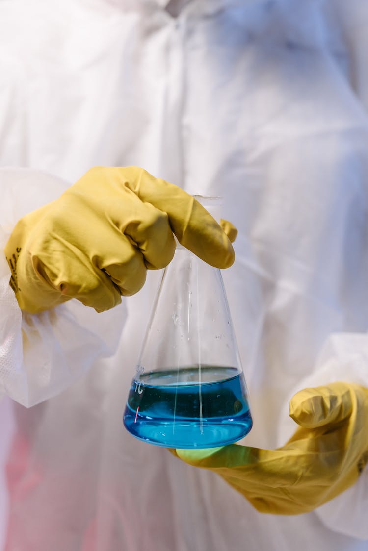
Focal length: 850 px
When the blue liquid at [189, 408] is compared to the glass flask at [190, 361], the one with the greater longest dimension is the glass flask.
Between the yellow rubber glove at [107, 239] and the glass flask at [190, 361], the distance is 8.7 centimeters.
